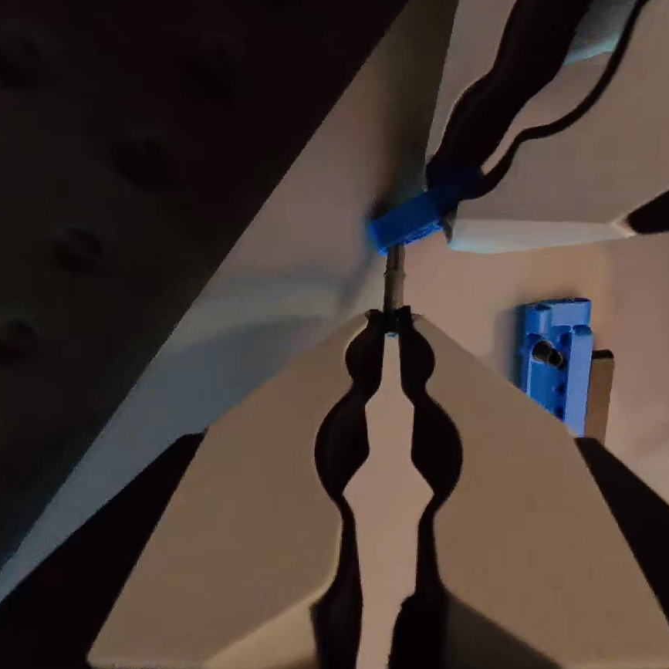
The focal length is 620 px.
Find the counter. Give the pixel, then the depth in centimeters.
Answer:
[667,326], 20.3 centimeters

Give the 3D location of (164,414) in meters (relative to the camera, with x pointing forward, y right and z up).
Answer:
(0.157, -0.041, -0.021)

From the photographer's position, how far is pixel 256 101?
0.427 ft

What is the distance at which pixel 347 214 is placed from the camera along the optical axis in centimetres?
16.1

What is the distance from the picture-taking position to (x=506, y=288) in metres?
0.180

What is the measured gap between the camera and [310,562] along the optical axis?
73mm

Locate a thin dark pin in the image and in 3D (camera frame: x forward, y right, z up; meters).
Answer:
[394,277], at (0.147, 0.015, 0.013)

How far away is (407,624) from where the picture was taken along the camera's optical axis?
195 mm

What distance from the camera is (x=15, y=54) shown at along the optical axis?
0.115 meters

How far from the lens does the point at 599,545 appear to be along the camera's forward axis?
7.2cm

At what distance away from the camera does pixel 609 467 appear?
85 mm
